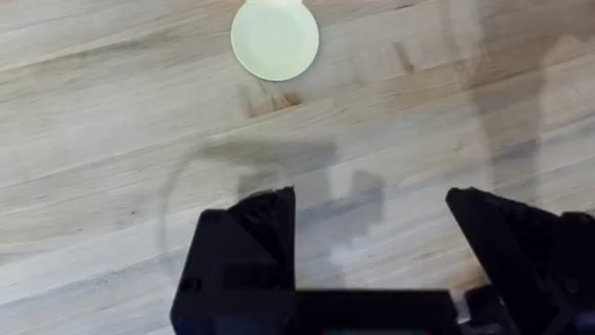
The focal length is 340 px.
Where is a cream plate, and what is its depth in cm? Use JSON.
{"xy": [274, 37], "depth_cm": 44.6}
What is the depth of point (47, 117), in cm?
42.2
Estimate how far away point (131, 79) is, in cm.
43.2
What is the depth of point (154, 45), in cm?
43.5
